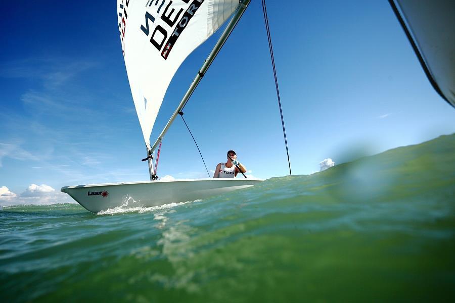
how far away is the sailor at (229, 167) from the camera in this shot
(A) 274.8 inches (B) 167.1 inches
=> (B) 167.1 inches
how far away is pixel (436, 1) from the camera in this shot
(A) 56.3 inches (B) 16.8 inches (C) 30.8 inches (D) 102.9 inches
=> (A) 56.3 inches
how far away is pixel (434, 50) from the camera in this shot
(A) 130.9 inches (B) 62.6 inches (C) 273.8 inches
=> (B) 62.6 inches
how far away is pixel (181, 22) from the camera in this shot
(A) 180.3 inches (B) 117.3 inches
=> (B) 117.3 inches
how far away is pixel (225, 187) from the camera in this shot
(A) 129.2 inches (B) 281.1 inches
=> (A) 129.2 inches
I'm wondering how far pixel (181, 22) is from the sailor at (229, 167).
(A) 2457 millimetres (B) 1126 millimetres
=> (A) 2457 millimetres
